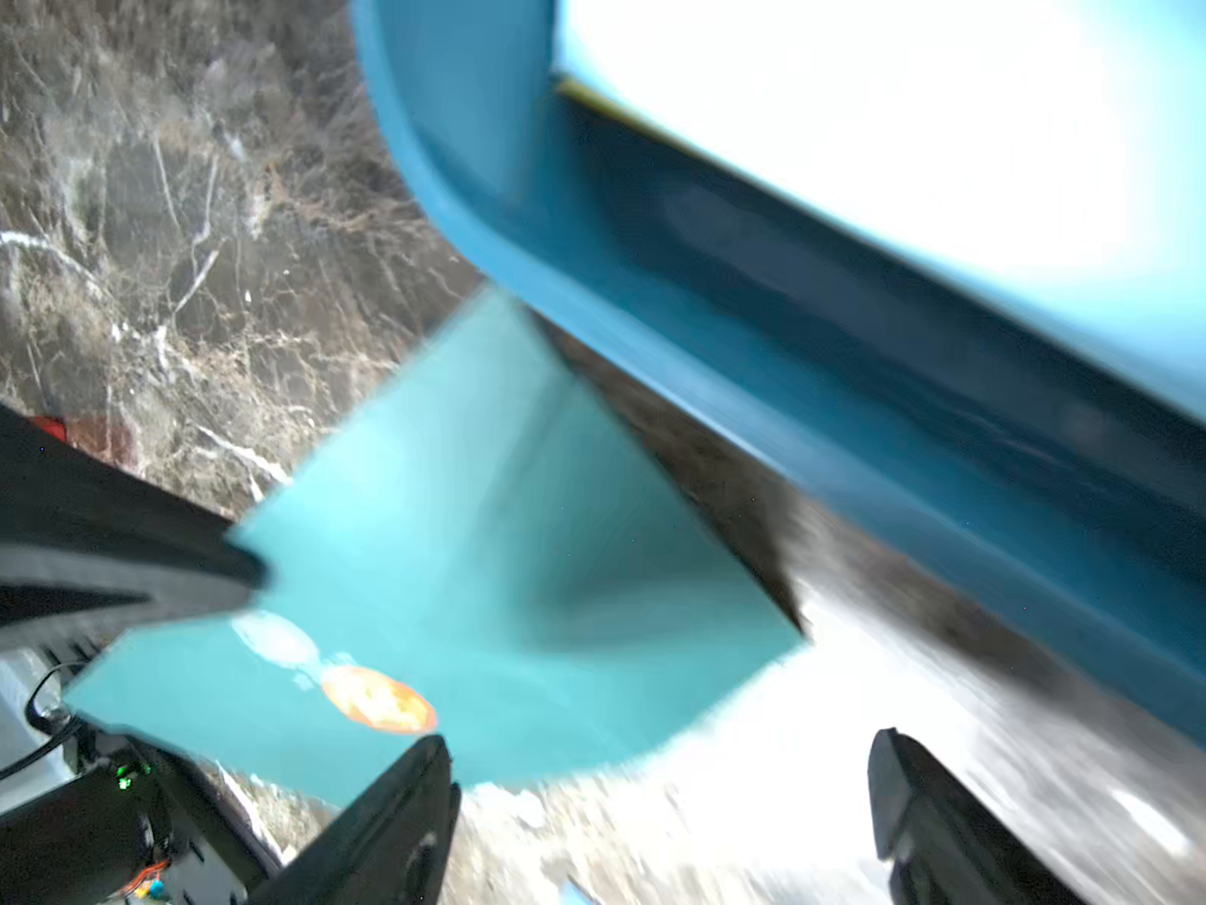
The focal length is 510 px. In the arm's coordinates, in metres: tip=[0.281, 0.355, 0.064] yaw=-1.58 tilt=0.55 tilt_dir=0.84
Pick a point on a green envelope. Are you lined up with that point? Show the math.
Green envelope: pixel (377, 645)
Where the gripper would land: (727, 656)
Gap right in the picture ≈ -0.073 m
Gap up in the picture ≈ 0.007 m
Picture right, in the arm's axes = (cos(yaw), sin(yaw)) = (cos(-1.58), sin(-1.58)) = (-0.009, -1.000)
Picture up, in the arm's axes = (-sin(yaw), cos(yaw)) = (1.000, -0.009)
Move = gap right × picture right + gap up × picture up = -0.073 × (-0.009, -1.000) + 0.007 × (1.000, -0.009) = (0.008, 0.073) m
New position = tip + move = (0.281, 0.355) + (0.008, 0.073) = (0.289, 0.428) m
Distance to move = √(0.008² + 0.073²) = 0.073 m
Lined up (within 0.02 m)? 0.073 ≥ 0.02, so no
